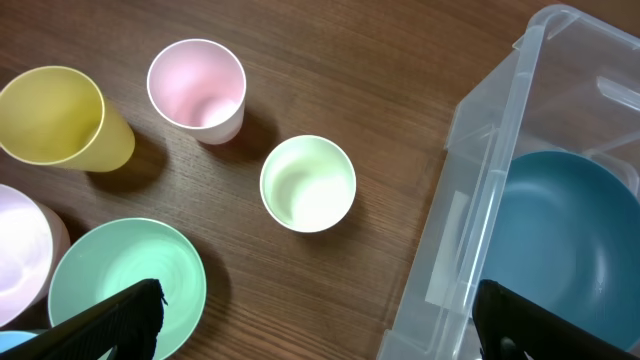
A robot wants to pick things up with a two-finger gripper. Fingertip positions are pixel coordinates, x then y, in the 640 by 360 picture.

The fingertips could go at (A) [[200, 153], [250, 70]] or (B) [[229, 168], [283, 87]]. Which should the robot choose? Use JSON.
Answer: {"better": "A", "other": "slips"}

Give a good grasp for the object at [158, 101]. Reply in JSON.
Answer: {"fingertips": [[155, 119], [252, 78]]}

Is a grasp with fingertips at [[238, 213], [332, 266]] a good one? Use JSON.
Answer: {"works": false, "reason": "slips"}

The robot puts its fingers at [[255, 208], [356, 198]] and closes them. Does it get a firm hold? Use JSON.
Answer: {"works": true}

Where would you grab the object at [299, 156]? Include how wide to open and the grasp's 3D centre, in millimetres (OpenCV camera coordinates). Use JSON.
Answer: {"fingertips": [[260, 163], [351, 213]], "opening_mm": 90, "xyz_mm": [-12, 6, 282]}

